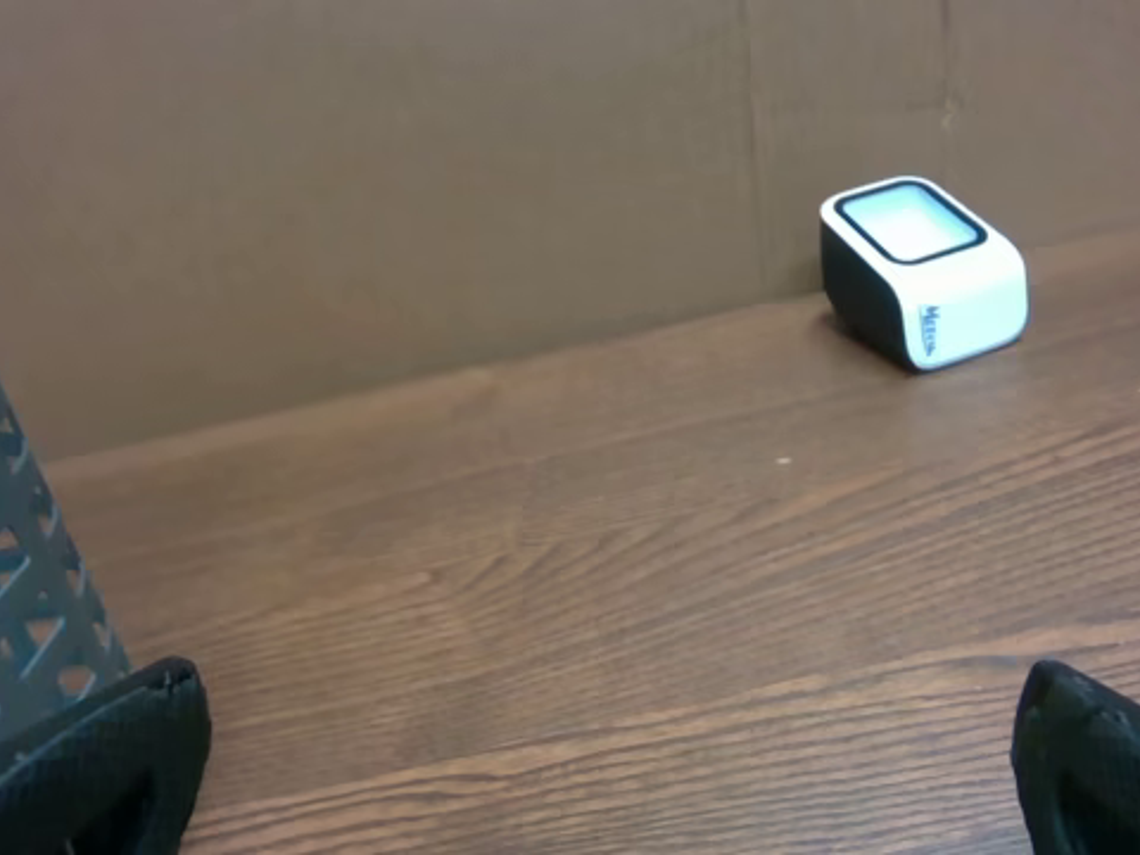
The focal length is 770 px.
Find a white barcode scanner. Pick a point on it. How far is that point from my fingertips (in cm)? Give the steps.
Where the fingertips would meet: at (594, 703), depth: about 9.5 cm
White barcode scanner: at (922, 271), depth: about 46.5 cm
Ahead = object depth - fingertip depth = 46.5 - 9.5 = 37.0 cm
Right of the fingertips: about 19.5 cm
Down from the fingertips: about -12.9 cm
Straight-line distance = sqrt(ahead^2 + right^2 + down^2) = sqrt(37.0^2 + 19.5^2 + (-12.9)^2) = 43.8 cm
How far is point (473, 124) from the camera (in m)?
0.553
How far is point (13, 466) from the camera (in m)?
0.220
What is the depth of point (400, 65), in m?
0.531
